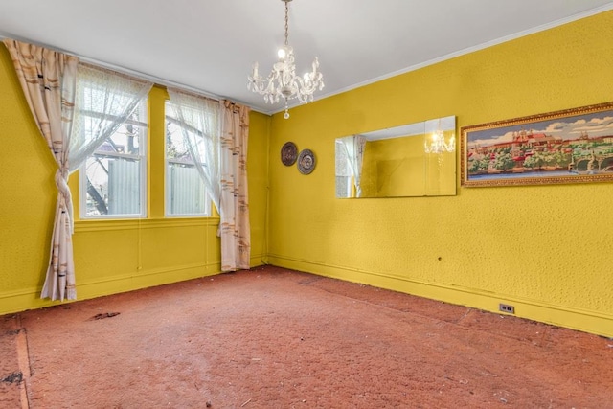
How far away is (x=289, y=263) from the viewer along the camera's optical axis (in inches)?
192

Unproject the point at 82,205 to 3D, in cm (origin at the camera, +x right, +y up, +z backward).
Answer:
(-249, -1, -335)

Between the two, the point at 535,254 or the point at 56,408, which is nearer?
the point at 56,408

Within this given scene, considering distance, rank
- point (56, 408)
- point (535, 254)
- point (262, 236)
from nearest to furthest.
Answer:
point (56, 408) → point (535, 254) → point (262, 236)

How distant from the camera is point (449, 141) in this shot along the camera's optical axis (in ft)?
10.5

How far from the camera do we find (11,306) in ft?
9.50

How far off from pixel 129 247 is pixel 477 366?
3.73 meters

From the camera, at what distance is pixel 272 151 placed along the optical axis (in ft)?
17.0

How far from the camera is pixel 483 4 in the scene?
93.8 inches

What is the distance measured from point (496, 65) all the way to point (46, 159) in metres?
4.62

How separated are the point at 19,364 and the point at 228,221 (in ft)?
8.93

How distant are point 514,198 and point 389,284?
165 centimetres

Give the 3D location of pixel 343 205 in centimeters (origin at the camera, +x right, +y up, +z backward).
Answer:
(52, -1, -421)

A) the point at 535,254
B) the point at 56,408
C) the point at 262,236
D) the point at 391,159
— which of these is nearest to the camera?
the point at 56,408

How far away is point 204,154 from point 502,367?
4.05m

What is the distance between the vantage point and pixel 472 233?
3092 millimetres

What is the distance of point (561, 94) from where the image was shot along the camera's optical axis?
2604mm

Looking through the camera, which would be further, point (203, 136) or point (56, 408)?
point (203, 136)

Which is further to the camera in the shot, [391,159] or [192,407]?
[391,159]

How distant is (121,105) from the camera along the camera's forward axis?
11.5 ft

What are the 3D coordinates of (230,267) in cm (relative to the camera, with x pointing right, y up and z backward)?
(-114, -95, -452)

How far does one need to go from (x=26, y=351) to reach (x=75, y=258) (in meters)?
1.29

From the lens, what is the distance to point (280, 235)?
5031mm
